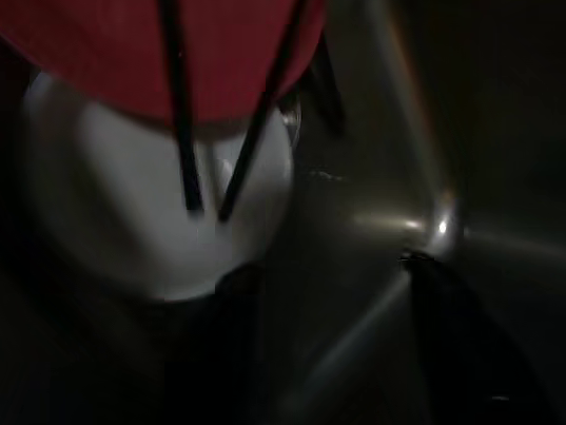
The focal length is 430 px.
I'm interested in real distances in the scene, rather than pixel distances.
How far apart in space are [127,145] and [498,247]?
0.310 metres

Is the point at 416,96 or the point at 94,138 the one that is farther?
the point at 416,96

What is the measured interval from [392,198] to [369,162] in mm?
44

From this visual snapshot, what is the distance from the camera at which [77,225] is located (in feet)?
0.709

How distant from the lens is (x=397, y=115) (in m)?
0.354

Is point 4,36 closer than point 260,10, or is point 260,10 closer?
point 4,36

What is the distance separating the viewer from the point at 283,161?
0.277 metres

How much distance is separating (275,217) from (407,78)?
16.5cm

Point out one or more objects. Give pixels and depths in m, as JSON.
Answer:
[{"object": "white plate", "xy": [147, 205], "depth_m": 0.228}]

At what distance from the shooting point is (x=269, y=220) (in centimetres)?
28.0

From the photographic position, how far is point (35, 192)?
20.6 cm

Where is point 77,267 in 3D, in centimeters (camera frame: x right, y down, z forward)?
(-10.4, 2.8, 22.0)

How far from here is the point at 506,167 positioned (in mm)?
331

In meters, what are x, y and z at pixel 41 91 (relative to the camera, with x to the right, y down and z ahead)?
(-0.110, -0.055, 0.196)

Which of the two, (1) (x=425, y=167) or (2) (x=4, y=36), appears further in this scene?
(1) (x=425, y=167)

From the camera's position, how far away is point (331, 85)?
30.3cm

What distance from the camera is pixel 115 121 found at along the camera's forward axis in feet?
0.696

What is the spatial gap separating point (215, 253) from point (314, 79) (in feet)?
0.443
